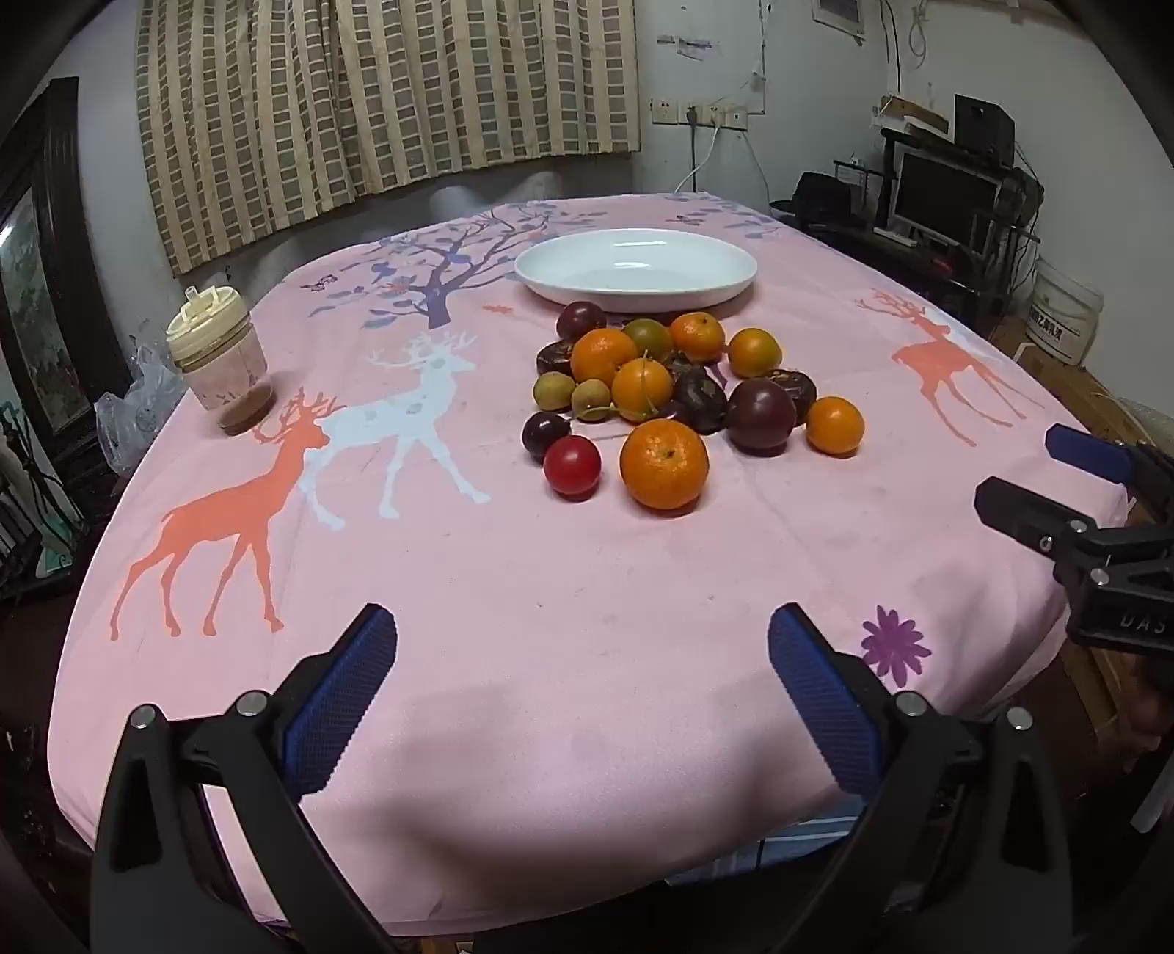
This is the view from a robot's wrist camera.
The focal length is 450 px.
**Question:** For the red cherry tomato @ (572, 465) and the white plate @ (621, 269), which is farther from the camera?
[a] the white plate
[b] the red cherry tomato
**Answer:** a

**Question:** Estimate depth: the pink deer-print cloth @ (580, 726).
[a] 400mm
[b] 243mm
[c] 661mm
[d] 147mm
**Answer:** d

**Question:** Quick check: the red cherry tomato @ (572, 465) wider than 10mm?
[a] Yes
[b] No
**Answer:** a

